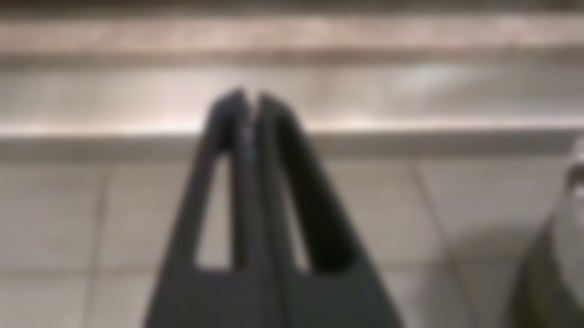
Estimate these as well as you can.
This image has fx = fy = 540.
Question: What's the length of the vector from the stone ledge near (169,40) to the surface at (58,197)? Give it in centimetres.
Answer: 36.9

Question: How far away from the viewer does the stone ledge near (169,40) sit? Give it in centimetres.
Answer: 85.9

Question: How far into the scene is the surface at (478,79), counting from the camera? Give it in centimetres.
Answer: 101.6

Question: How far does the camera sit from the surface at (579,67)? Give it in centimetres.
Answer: 102.3

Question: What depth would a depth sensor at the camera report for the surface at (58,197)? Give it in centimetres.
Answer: 95.7

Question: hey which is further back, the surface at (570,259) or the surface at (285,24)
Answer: surface at (285,24)

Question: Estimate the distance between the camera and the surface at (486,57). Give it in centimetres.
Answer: 94.2

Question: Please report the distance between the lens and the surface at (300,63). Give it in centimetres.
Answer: 89.8

